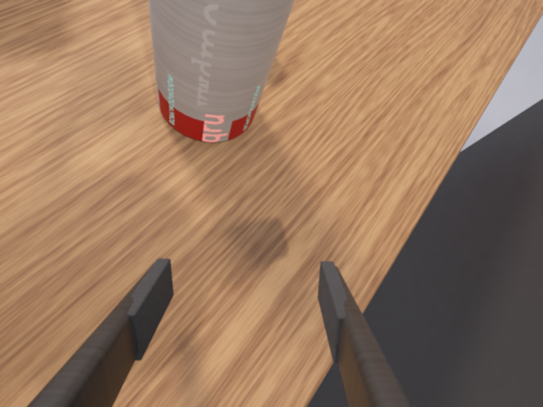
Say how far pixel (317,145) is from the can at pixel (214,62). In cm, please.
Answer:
10.9 centimetres.
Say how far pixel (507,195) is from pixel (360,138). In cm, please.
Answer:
60.3 centimetres.
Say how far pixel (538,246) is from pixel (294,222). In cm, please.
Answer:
48.9 centimetres.
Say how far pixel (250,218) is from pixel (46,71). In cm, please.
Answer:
15.8 centimetres.
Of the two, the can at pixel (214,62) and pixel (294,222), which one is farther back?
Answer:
Pixel (294,222).
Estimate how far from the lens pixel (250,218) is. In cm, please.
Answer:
19.7 centimetres.
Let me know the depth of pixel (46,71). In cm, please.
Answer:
19.8 centimetres.
